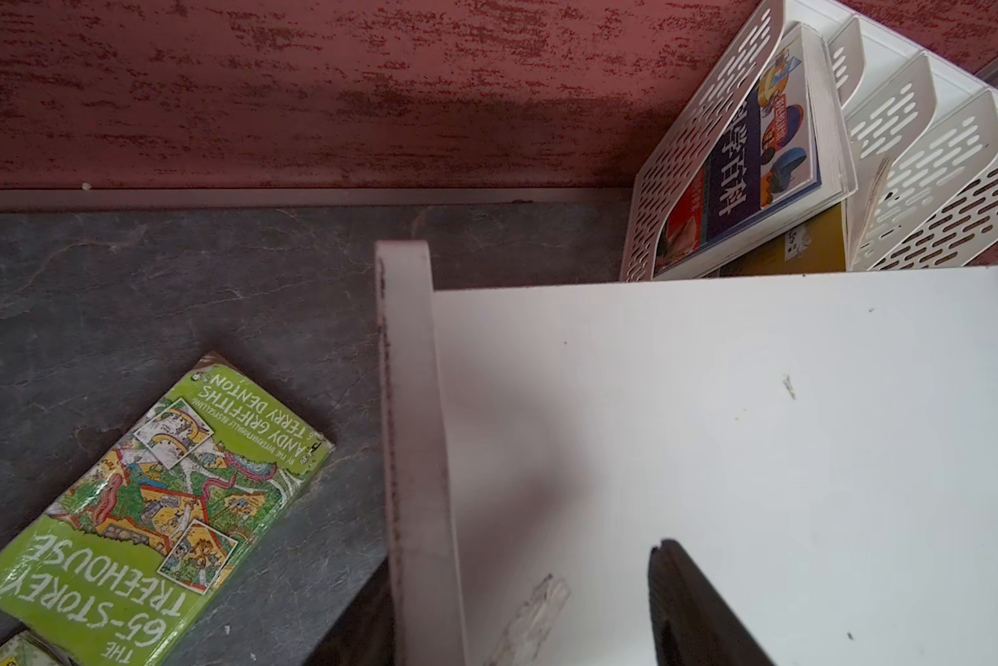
Measuring x from the photo's centre, increasing to the right, is the green book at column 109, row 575's horizontal error negative or positive?
Answer:
Negative.
If this picture were projected onto a translucent screen, which side would the white slotted file holder at column 981, row 130 be on for someone watching from behind it: left or right?
Answer:
Left.
Suppose the image were accidentally flipped left-to-right. On which side of centre would the white slotted file holder at column 981, row 130 then be, right or left?
Answer:
Left.
